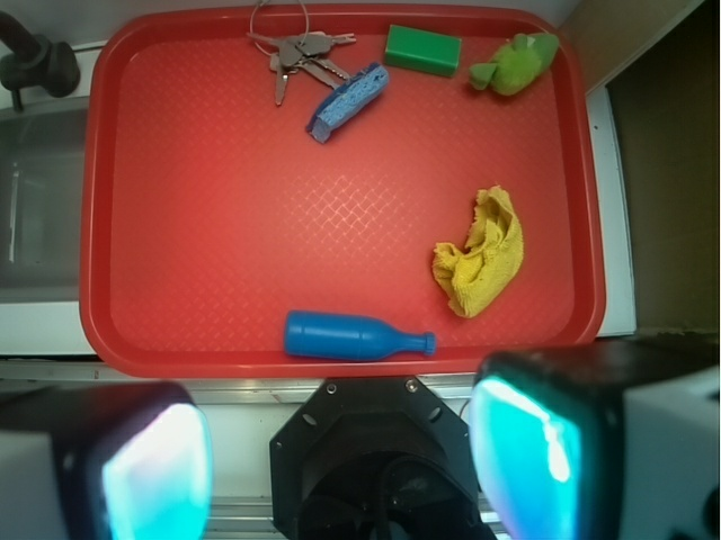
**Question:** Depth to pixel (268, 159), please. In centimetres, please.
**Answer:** 32.0 centimetres

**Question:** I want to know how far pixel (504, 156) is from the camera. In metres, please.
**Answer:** 0.325 metres

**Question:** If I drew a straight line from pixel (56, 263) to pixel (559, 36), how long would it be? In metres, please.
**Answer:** 0.501 metres

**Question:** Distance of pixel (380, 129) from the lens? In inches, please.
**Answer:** 12.8 inches

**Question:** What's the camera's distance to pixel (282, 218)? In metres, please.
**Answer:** 0.315 metres

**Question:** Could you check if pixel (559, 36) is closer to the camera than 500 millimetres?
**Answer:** Yep

